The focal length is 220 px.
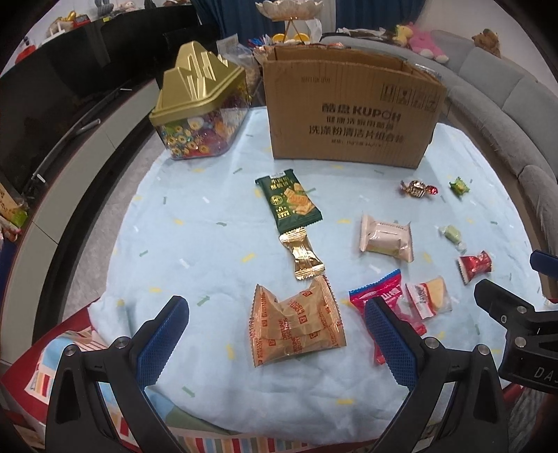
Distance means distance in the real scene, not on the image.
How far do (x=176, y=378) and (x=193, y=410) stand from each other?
1.41 inches

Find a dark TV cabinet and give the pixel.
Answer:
(52, 139)

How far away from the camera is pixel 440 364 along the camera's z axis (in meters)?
0.048

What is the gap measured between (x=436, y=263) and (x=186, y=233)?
0.301 metres

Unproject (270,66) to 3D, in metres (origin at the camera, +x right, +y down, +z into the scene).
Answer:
(-0.006, -0.185, 0.179)

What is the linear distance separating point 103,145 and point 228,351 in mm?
1270

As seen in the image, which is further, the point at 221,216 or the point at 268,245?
the point at 221,216

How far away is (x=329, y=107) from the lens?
0.217 m

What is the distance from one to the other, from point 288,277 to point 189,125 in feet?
0.860

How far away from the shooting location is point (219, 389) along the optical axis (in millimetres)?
154

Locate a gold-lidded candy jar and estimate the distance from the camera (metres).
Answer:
(200, 118), 0.262 metres

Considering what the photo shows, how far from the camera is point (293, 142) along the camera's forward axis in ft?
0.893

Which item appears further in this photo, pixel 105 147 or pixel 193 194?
pixel 105 147

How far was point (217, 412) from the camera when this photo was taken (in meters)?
0.141

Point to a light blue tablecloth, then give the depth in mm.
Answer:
(209, 244), 237 mm

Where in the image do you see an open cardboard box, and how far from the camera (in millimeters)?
[352,115], 221 millimeters

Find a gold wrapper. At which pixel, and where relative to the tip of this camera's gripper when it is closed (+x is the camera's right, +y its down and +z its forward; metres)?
(302, 256), offset (0.026, -0.016, 0.080)

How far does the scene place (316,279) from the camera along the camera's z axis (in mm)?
189

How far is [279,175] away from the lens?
0.268m

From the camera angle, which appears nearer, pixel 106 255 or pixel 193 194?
pixel 193 194

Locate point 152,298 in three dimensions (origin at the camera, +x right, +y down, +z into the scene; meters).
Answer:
(-0.139, 0.069, 0.206)

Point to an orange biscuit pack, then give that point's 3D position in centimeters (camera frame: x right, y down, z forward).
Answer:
(296, 320), at (1.5, 6.3, 15.3)

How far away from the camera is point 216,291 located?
20.7 cm
